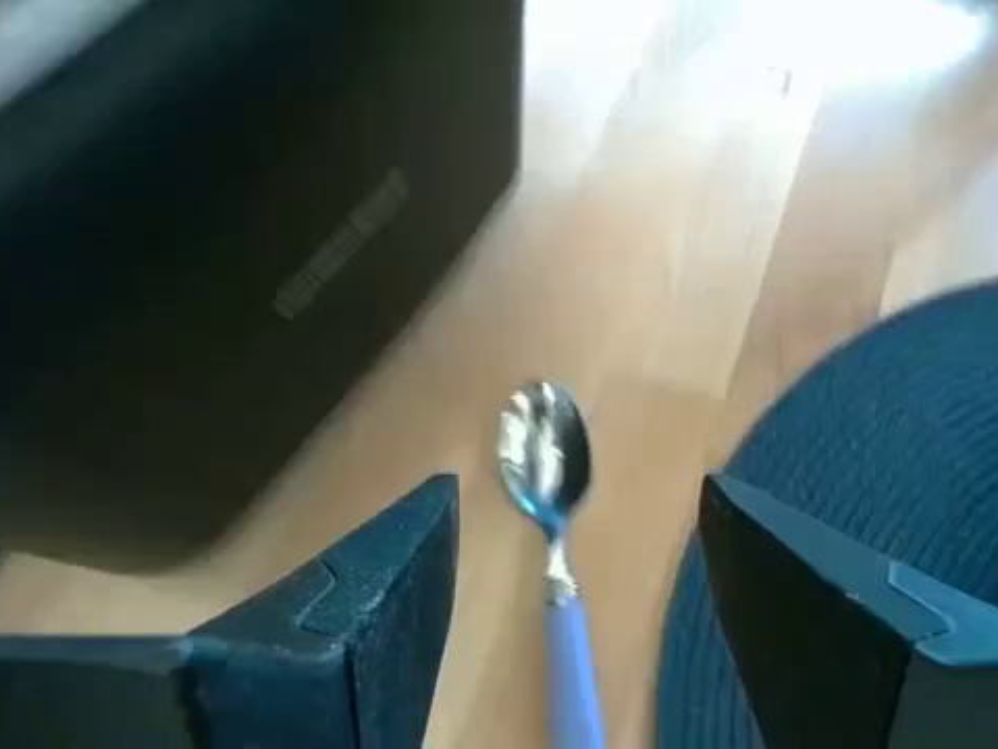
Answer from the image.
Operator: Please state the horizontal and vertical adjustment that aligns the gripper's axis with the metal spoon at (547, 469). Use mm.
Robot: Right 2 mm, then down 63 mm
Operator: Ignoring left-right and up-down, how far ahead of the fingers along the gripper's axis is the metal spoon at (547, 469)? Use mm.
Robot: About 132 mm
